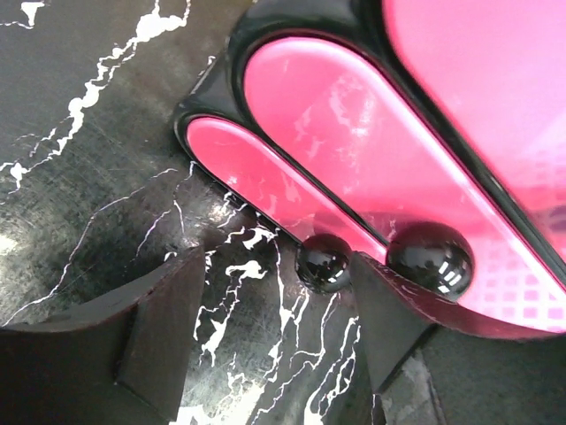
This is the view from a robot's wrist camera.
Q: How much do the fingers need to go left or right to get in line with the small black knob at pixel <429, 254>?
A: right: 2.0 inches
